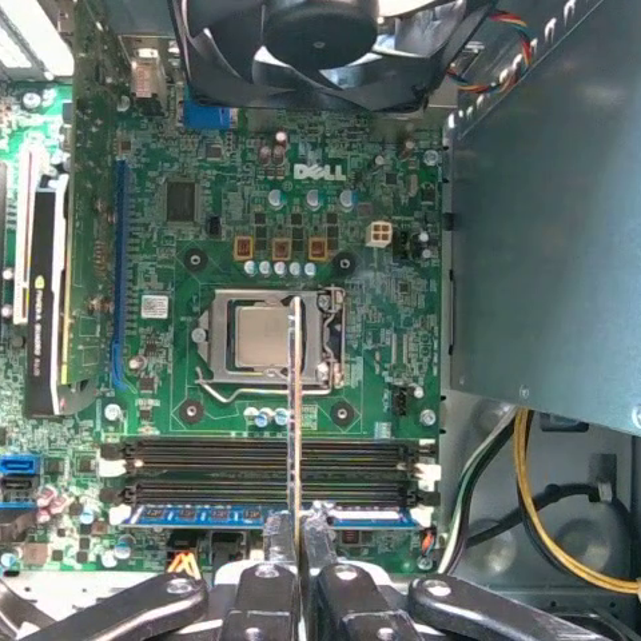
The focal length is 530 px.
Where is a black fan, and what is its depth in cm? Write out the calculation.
Position in the image: (278, 54)
Endpoints: (182, 56), (454, 56)
Apparent size = 454 - 182 = 272 px
Actual size ≈ 9.5 cm
Depth = focal length × actual size / apparent size = 530 × 9.5 / 272 = 18.5 cm
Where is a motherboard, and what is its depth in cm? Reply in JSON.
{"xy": [144, 227], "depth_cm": 26.5}
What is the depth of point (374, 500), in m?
0.254
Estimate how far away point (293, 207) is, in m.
0.268
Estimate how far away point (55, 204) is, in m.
0.193
